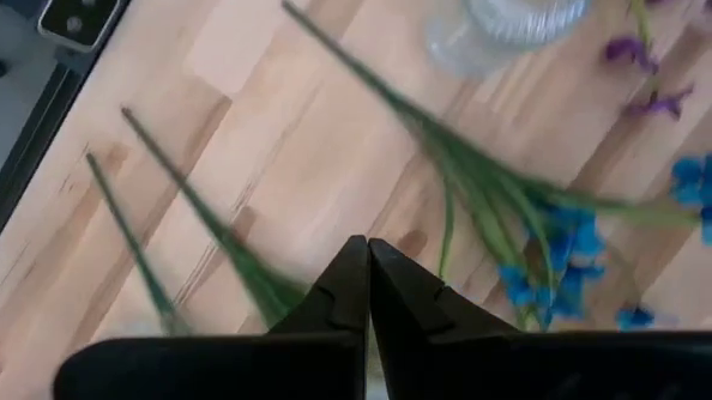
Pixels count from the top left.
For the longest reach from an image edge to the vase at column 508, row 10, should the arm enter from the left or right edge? left
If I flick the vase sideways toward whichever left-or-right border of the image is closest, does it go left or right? right
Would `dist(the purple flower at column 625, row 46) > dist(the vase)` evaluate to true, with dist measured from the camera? yes
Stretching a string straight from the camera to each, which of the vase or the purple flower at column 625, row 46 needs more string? the purple flower
